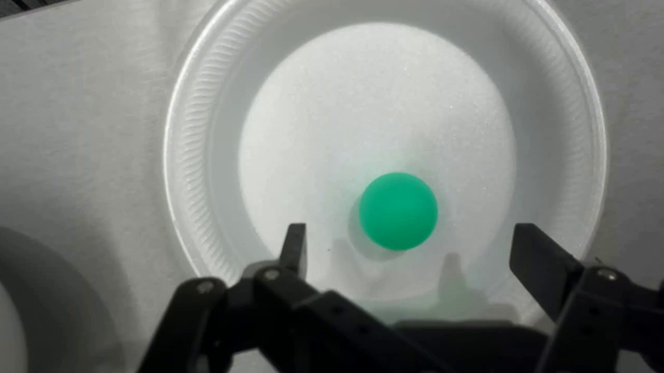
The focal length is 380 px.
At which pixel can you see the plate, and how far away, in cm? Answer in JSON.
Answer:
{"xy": [363, 98], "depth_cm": 21.0}

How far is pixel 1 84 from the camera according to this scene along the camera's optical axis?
21.4cm

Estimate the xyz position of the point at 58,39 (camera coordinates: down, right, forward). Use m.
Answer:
(-0.083, -0.153, 0.213)

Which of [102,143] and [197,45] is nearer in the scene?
[197,45]

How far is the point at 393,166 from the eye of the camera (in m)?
0.213

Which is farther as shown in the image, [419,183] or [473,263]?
[473,263]

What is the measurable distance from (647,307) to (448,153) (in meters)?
0.118

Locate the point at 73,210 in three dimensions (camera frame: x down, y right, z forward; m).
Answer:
(0.013, -0.150, 0.219)

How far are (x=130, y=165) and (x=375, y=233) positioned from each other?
0.144m

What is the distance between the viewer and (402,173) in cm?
19.2

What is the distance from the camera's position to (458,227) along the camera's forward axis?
215 mm

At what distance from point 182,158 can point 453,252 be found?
0.512ft

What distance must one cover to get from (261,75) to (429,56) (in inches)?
3.62

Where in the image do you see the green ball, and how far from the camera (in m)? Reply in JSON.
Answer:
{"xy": [398, 212], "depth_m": 0.181}

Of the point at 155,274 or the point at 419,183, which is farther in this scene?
the point at 155,274

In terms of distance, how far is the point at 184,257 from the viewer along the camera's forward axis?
0.646 ft

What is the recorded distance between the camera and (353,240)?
0.706 feet

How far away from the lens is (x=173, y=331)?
0.301ft

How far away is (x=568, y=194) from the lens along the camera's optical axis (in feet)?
0.638
